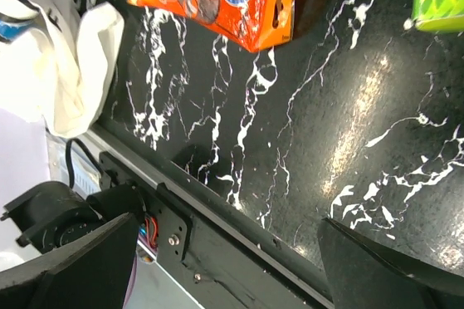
**Question:** Put a dot at the midpoint of the lime-green pack at (446, 4) and the orange packet at (247, 10): is the lime-green pack at (446, 4) to the dot's right or left?
**Answer:** right

**Question:** Taking error as where the robot ended minus where it should be, in image x increasing rightward: if it should be at the lime-green pack at (446, 4) but ended at the orange packet at (247, 10), is the error positive or negative?
**Answer:** negative

**Question:** If the only one of the lime-green pack at (446, 4) and the orange packet at (247, 10) left unmoved is the one nearest the lens, is the orange packet at (247, 10) left unmoved?
**Answer:** no

**Question:** In a nearest-first ordering of the orange packet at (247, 10) and the lime-green pack at (446, 4) by distance from the camera, would placing the lime-green pack at (446, 4) first be correct or wrong?
**Answer:** correct

